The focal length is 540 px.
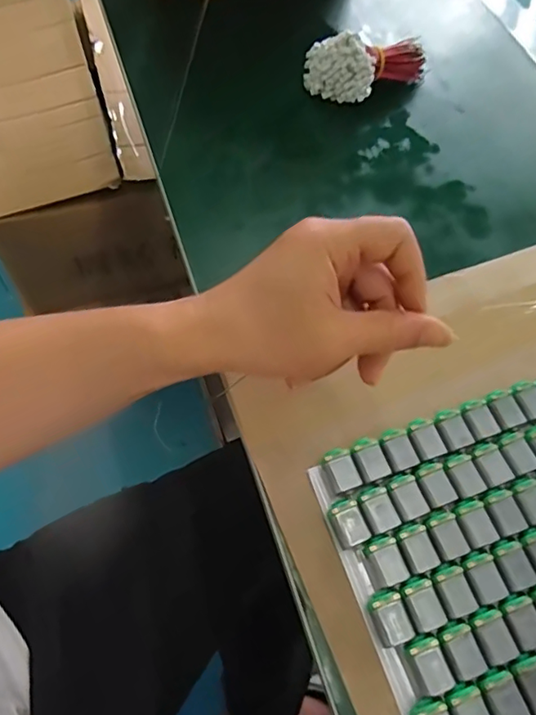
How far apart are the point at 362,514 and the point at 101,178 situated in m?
0.66

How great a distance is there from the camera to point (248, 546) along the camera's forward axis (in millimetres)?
566

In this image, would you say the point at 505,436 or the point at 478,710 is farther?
the point at 505,436

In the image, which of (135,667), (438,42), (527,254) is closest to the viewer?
(527,254)

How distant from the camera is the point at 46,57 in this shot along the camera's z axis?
921 millimetres

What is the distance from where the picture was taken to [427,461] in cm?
33.4

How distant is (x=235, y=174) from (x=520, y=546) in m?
0.36

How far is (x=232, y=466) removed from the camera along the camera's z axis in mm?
587

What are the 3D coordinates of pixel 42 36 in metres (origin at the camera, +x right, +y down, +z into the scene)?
(-0.394, -0.559, 0.941)

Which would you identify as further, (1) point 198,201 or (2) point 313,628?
(1) point 198,201

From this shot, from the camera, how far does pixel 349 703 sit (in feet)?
0.94

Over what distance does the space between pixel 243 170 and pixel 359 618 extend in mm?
363

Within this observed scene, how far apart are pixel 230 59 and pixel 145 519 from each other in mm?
485

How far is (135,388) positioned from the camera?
30.8 cm

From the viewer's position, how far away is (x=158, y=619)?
1.706 feet

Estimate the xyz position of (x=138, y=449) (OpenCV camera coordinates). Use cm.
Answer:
(-27.0, 19.2, 112.7)

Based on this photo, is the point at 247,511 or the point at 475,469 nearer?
the point at 475,469

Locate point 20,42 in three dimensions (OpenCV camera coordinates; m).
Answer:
(-0.432, -0.548, 0.940)

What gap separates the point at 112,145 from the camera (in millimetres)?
826

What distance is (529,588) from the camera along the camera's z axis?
0.30m

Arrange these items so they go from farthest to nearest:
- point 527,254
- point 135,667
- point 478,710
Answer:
point 135,667, point 527,254, point 478,710

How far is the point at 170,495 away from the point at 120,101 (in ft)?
2.13

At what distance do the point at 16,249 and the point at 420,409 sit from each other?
68.2 cm
